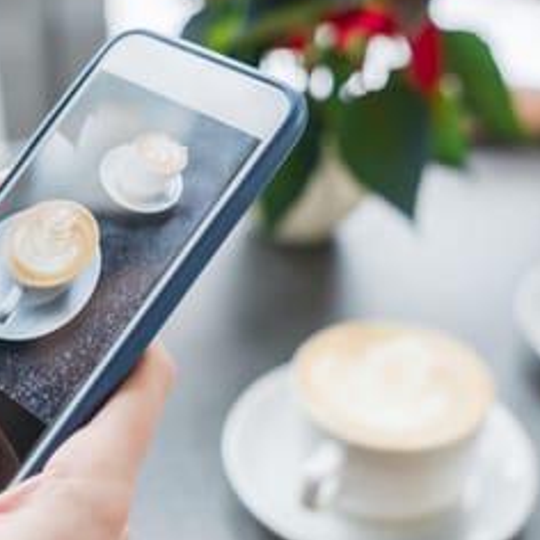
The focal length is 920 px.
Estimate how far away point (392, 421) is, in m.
0.451
